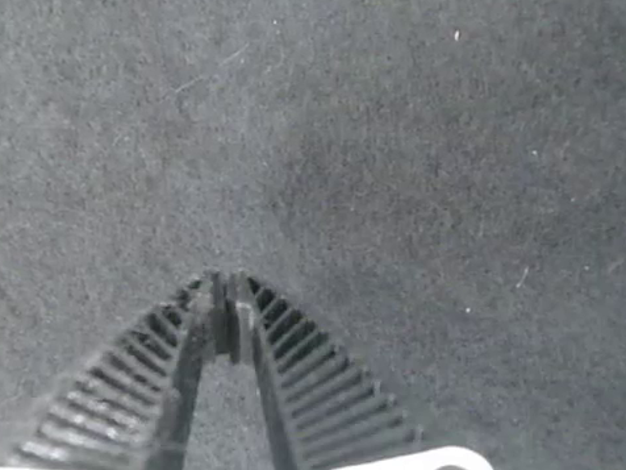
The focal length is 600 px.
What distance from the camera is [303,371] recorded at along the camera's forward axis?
0.332 ft

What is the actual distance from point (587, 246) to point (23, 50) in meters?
0.142

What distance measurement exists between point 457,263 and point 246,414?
0.064 m

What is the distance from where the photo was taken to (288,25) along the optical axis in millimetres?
138

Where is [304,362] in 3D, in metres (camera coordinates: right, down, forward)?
(-0.002, 0.022, 0.103)

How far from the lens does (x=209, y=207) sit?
0.477 feet

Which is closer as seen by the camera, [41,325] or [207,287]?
[207,287]

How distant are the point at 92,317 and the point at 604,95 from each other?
13.2 centimetres

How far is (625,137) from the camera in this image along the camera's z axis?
0.439 ft

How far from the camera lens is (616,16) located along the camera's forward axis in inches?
5.15

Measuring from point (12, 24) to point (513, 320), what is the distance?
0.463ft

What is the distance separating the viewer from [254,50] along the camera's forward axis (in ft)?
0.457

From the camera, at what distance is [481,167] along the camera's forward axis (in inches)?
5.42

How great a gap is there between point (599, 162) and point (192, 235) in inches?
3.70

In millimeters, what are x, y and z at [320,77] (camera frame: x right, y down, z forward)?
(2, -37, 139)

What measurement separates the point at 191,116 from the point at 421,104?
0.054 metres

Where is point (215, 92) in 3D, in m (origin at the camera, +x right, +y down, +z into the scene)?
(-0.024, -0.034, 0.141)

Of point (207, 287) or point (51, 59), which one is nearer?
point (207, 287)

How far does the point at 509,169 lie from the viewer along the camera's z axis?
137 millimetres

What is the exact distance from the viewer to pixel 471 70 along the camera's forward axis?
13.5cm
